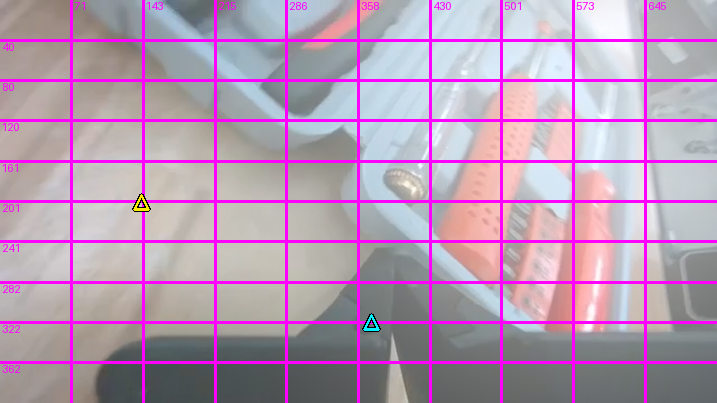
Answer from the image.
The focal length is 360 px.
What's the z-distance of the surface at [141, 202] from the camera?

3.6 inches

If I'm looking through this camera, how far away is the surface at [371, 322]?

2.4 inches

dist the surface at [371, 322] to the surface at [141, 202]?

2.6 inches

